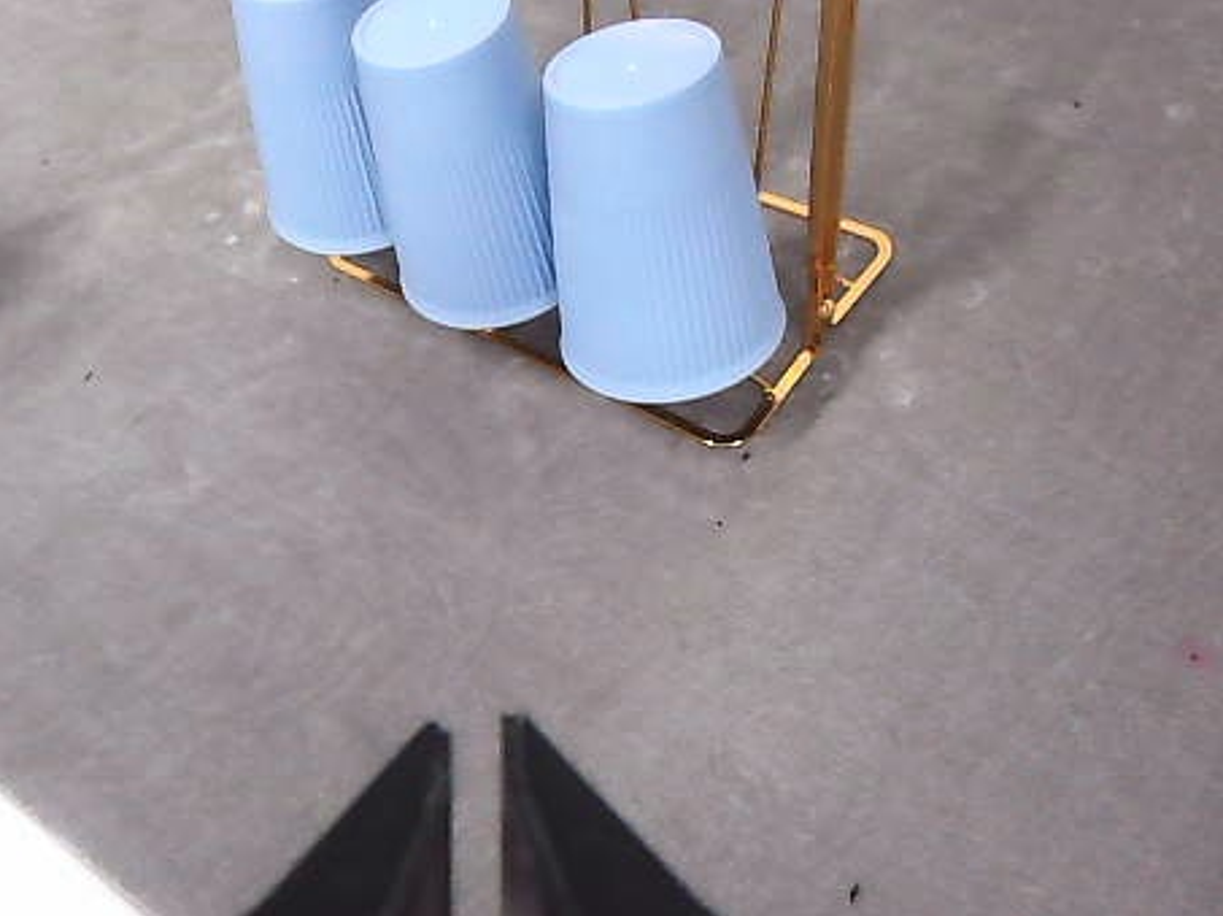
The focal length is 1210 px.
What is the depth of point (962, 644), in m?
0.398
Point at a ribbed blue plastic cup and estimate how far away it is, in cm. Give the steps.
Position in the image: (673, 309)
Edges: (648, 19), (679, 399)
Apparent span = √((679 − 648)² + (399 − 19)²) = 381 px
Physical span ≈ 12.4 cm
Distance = focal length × physical span / apparent span = 1210 × 12.4 / 381 = 39.4 cm
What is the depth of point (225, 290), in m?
0.579
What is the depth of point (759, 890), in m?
0.363
